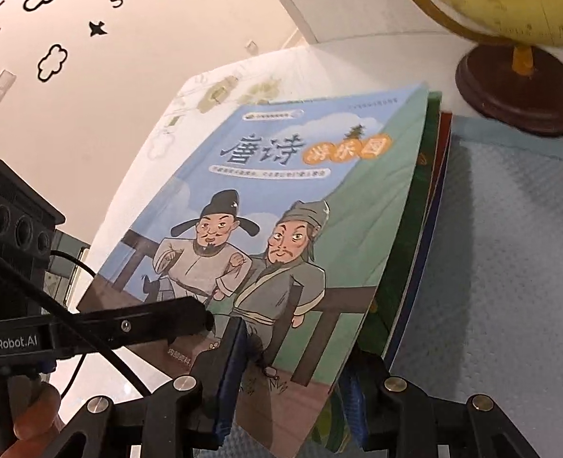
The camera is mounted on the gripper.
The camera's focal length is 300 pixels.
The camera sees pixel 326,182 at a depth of 150mm.
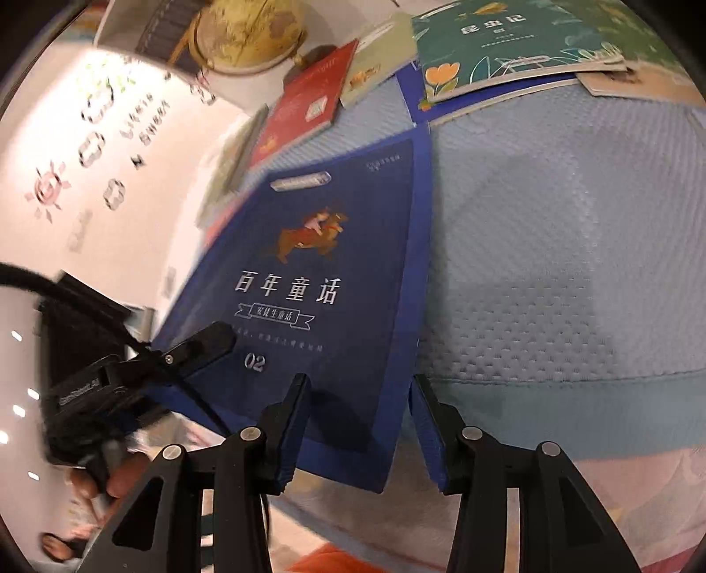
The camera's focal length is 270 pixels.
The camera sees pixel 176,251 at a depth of 611mm.
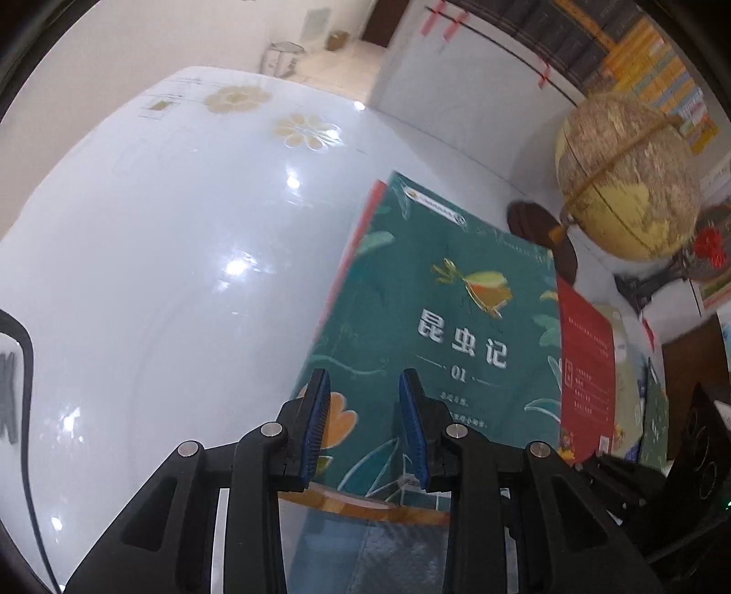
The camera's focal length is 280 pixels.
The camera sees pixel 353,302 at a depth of 163mm.
